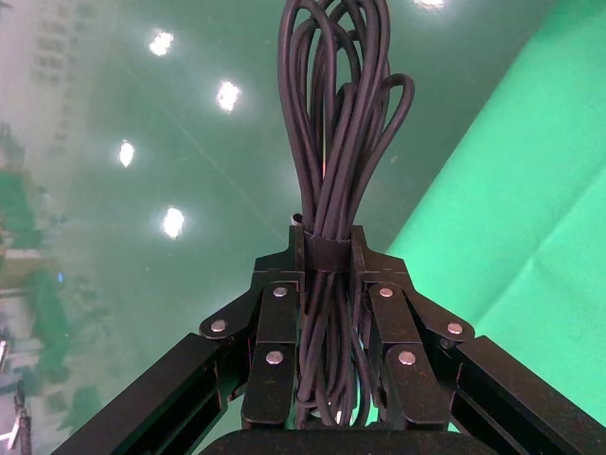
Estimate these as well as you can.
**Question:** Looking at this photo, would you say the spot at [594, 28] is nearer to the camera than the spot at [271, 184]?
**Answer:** yes

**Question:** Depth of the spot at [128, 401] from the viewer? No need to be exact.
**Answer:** Depth: 8 cm.

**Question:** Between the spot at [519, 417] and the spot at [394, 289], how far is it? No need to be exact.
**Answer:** 5 cm

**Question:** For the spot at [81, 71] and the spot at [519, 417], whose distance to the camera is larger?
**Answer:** The spot at [81, 71] is further away.

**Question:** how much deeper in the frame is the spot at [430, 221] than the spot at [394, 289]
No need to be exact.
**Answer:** by 28 cm

